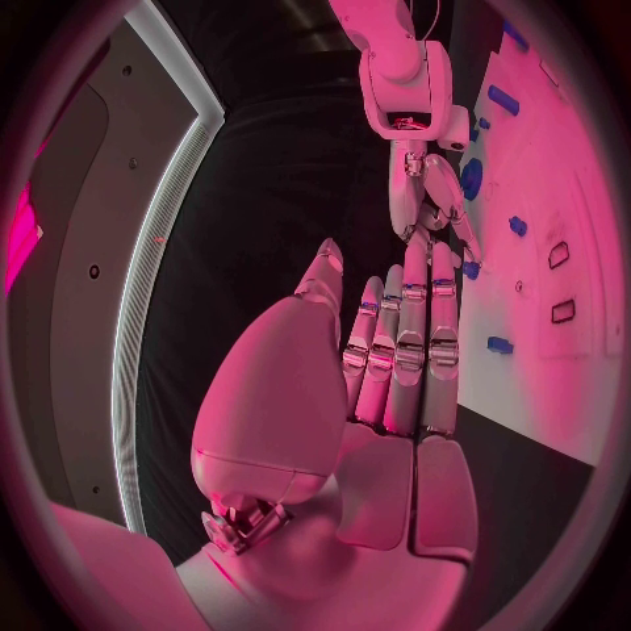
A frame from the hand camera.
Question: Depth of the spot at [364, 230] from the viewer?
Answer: 24.5 inches.

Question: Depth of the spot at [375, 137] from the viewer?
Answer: 27.0 inches.

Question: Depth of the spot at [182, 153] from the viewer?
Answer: 35.4 inches.

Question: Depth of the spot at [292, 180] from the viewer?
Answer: 29.1 inches.

